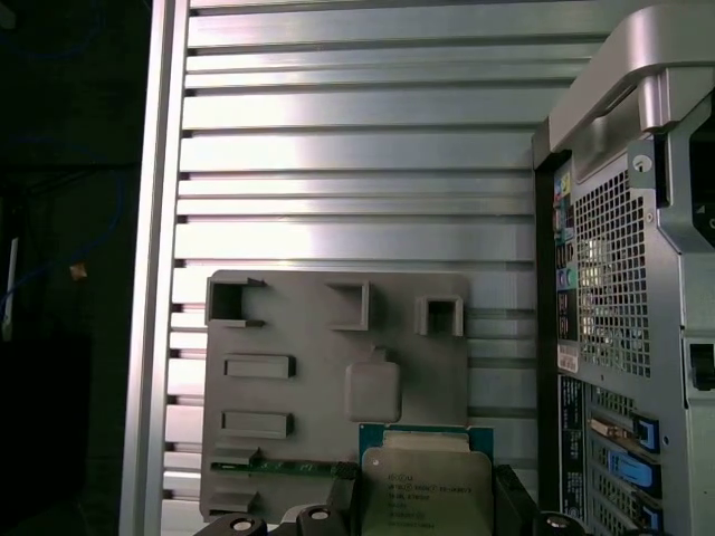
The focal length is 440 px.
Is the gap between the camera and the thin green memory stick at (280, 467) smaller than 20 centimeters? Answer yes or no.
No.
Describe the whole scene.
A gripper at the bottom edge holds a square, silvery-beige computer processor above a ribbed metal surface. Beneath it is a grey tray with several slots and raised holders, one of which has a thin green memory stick in it. A silver computer case stands on the right, and the area to the left of the surface is dark.
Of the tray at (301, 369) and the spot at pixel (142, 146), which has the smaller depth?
tray at (301, 369)
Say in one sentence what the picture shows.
A gripper is holding a computer processor near a grey parts tray on a ribbed metal surface, with a silver computer case on the right.
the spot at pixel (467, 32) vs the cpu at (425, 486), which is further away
spot at pixel (467, 32)
